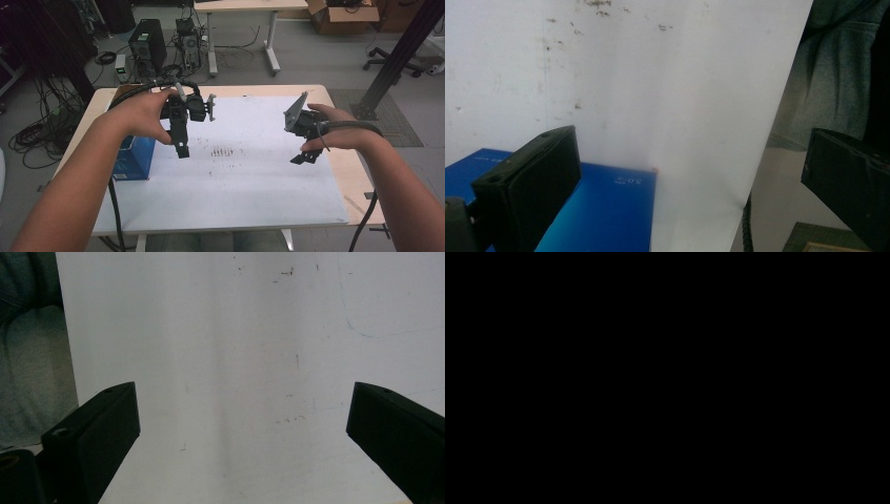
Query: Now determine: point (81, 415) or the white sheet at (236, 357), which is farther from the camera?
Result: The white sheet at (236, 357).
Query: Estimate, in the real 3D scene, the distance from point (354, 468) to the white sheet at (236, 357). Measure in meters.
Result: approx 0.187 meters
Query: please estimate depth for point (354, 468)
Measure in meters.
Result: Looks like 0.261 meters.
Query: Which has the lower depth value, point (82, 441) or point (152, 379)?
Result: Point (82, 441), I think.
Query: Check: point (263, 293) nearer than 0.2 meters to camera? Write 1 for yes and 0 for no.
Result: 0
